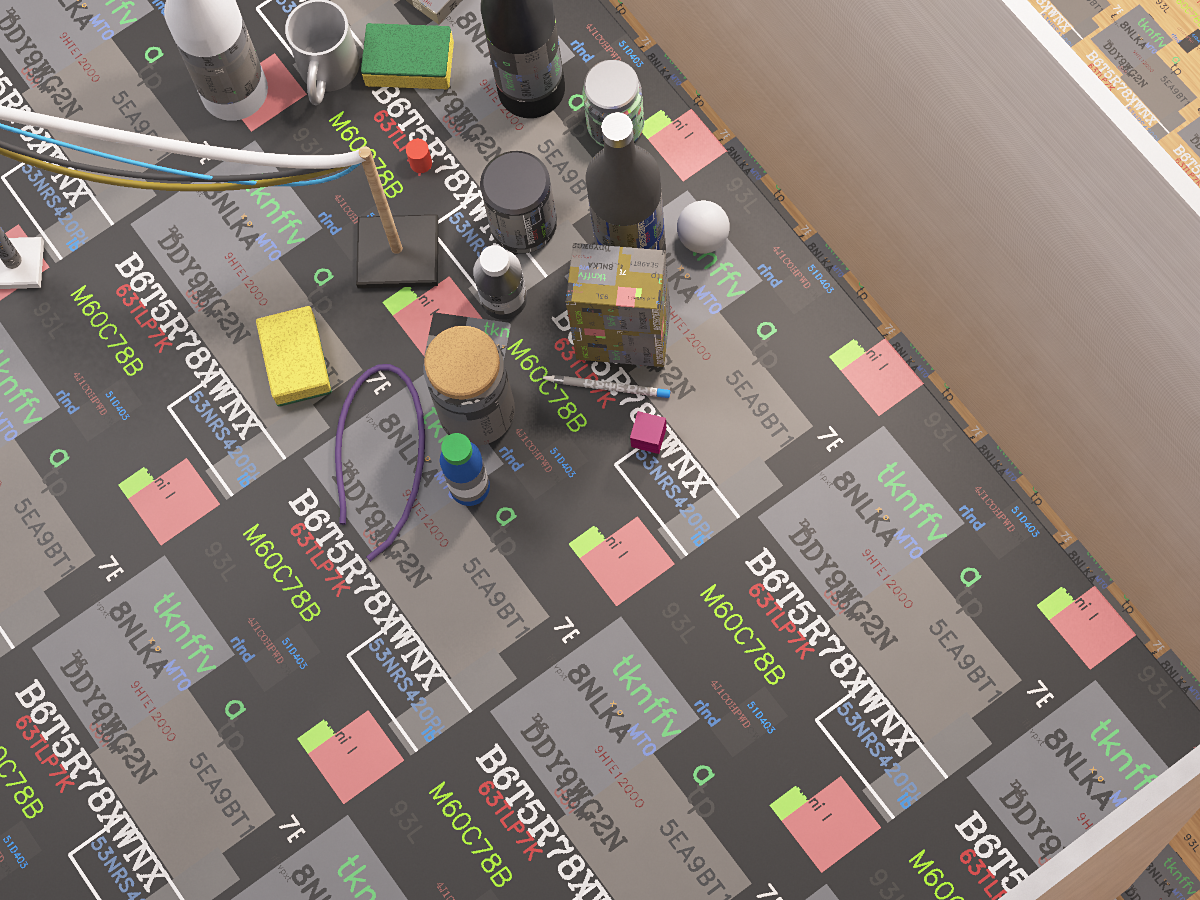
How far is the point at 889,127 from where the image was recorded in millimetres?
3091

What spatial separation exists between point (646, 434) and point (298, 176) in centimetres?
44.7

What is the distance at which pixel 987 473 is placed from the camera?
2611mm

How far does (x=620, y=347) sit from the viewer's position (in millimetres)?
2630

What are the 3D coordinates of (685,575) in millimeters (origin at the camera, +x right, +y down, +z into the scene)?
(89, 130, 2594)

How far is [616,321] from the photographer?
8.402ft

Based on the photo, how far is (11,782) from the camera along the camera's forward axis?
8.409ft

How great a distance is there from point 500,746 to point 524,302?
48.5cm

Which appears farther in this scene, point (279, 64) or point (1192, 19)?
point (1192, 19)

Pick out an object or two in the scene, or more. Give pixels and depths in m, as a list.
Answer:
- cube [648, 432]: 2.615 m
- box [618, 304]: 2.520 m

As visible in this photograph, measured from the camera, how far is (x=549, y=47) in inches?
104.45

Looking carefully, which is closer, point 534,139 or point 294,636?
point 294,636

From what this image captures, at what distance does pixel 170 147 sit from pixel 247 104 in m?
0.317

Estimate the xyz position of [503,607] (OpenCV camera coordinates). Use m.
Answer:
(-0.100, 0.163, 2.594)

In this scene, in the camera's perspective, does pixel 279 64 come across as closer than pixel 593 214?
No

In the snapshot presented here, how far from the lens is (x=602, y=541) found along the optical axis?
2.611 m

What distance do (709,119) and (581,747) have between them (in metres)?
1.418

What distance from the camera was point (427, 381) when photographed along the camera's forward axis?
8.324 ft
